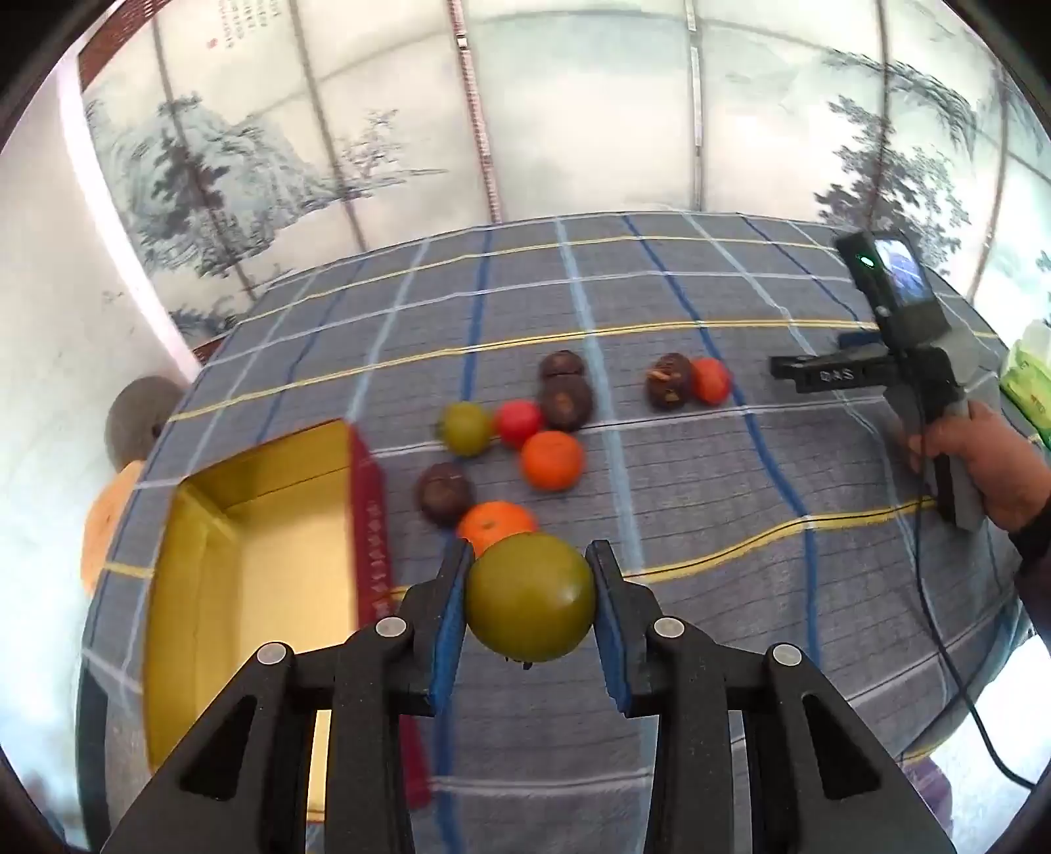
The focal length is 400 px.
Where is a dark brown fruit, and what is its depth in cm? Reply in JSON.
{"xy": [443, 487], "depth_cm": 23.3}
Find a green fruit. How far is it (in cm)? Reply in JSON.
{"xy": [531, 588], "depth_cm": 9.3}
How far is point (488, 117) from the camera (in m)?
0.665
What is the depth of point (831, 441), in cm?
23.7
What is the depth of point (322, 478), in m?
0.280
